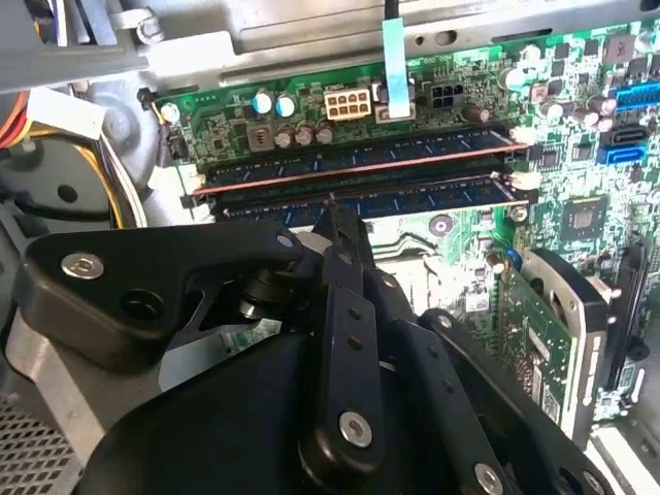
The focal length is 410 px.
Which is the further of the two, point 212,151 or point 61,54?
point 212,151

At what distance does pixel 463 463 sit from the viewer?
6.5 centimetres

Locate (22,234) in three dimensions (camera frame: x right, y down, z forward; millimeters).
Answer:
(-168, -7, 221)

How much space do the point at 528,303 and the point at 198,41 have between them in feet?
0.613

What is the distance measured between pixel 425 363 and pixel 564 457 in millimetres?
32

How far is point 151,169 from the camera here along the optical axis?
204 millimetres

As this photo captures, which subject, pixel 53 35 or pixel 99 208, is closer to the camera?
pixel 53 35

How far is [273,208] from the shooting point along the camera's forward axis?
18.8 cm

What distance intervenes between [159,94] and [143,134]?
0.025 metres

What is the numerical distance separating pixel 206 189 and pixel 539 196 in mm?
158

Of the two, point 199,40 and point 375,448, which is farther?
point 199,40

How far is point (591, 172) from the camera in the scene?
0.639 ft

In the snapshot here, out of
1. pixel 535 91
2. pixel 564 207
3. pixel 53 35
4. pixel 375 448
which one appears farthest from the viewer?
pixel 564 207

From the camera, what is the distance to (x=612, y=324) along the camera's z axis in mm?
225

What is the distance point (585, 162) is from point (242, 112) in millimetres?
162

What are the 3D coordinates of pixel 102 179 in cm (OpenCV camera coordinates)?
(-11.1, -3.3, 19.9)

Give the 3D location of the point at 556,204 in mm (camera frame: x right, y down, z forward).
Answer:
(114, -21, 202)

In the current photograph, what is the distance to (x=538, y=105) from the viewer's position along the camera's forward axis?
0.591ft

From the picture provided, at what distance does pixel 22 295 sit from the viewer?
65mm

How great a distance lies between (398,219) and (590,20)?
0.118 metres

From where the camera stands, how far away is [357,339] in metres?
0.083

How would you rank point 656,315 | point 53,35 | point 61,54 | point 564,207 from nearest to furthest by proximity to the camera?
point 61,54, point 53,35, point 564,207, point 656,315

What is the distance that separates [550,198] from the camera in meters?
0.201
